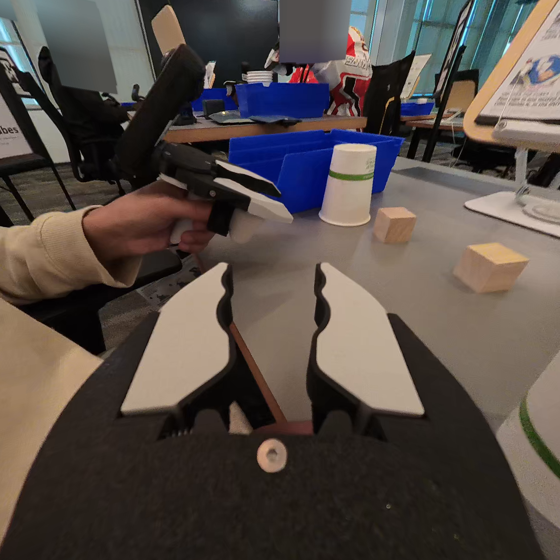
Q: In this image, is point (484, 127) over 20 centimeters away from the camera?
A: Yes.
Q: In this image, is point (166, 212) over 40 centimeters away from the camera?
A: No.
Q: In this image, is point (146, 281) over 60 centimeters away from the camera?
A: No.
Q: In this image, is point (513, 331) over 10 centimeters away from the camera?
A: Yes.
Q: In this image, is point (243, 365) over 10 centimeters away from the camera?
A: Yes.
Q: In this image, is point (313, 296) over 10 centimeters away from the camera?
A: Yes.
